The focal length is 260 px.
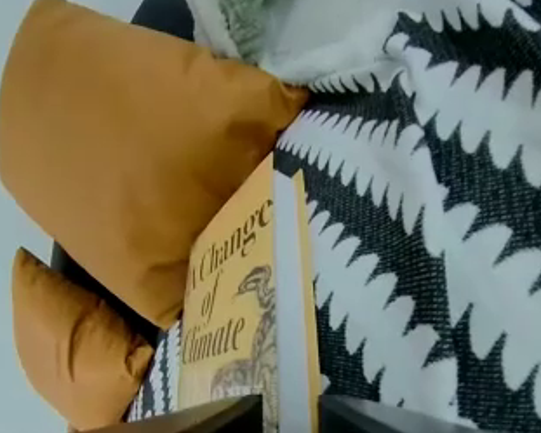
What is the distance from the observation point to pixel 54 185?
0.34 m

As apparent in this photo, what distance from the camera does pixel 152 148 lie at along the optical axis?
28.7 centimetres

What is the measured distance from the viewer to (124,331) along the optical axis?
1.417 ft

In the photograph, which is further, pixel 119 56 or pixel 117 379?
pixel 117 379

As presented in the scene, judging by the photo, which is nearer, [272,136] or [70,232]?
[272,136]

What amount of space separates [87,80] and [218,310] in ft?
1.06

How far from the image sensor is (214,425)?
66 mm

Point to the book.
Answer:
[244, 317]

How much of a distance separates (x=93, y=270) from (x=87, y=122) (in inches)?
8.13

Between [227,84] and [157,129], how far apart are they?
89mm

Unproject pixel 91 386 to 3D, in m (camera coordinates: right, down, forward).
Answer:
(-0.356, 0.310, 0.391)

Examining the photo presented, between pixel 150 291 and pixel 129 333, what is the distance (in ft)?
0.53

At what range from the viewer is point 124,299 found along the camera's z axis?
0.36 m

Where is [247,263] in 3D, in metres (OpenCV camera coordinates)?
(-0.015, 0.030, 0.165)

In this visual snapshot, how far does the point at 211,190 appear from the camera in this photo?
0.963ft

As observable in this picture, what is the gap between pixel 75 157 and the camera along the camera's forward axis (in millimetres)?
316

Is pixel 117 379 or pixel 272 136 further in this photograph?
pixel 117 379

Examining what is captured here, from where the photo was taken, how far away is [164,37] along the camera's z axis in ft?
0.93
